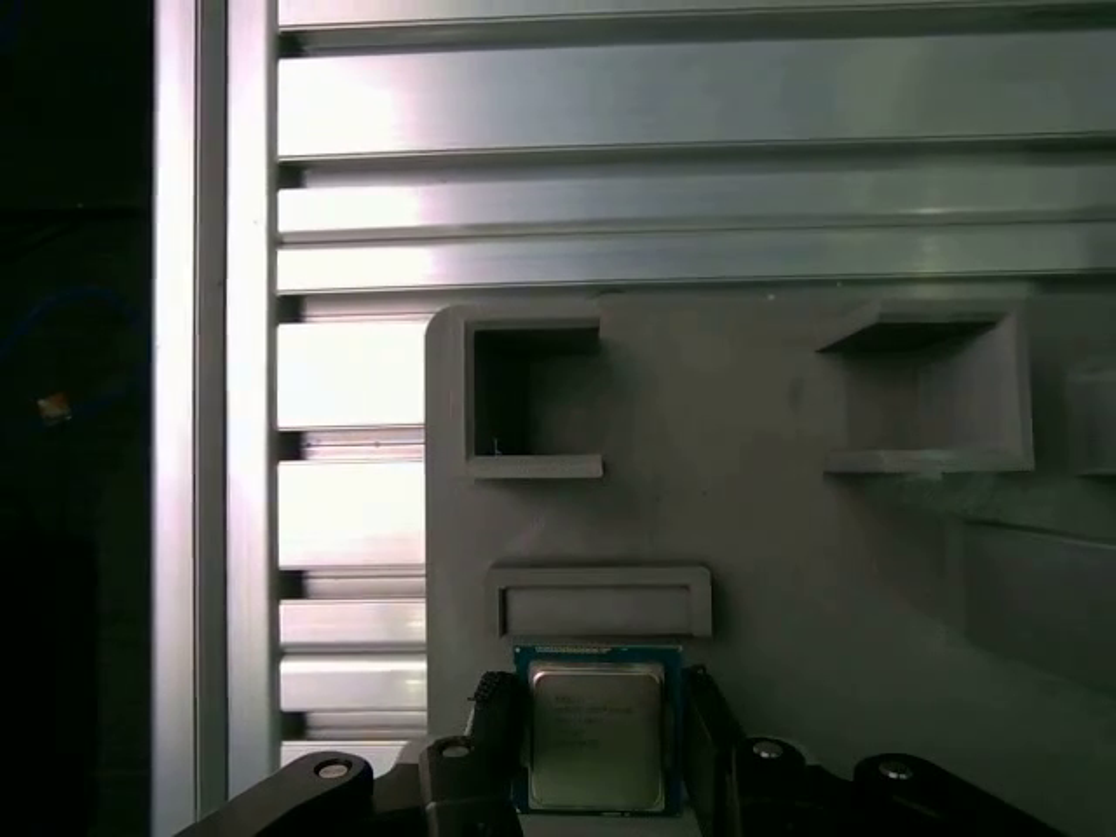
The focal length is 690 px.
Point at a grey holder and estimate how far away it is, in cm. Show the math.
Location: (935, 370)
Opposite edges: (844, 389), (1027, 383)
Apparent size = √((1027 − 844)² + (389 − 383)²) = 183 px
Physical size ≈ 4.6 cm
Distance from the camera = focal length × physical size ÷ apparent size = 690 × 4.6 ÷ 183 = 17.3 cm
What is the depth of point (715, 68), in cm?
20.0
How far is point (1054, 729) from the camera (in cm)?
18.3
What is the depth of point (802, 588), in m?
0.186
